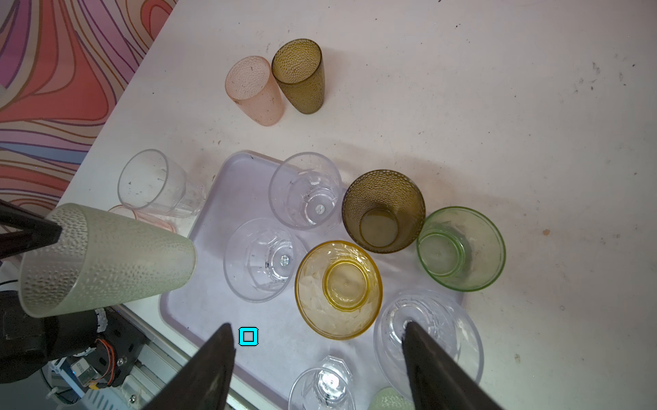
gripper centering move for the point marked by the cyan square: Left: 9cm and down: 20cm.
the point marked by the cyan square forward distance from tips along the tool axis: 14cm.
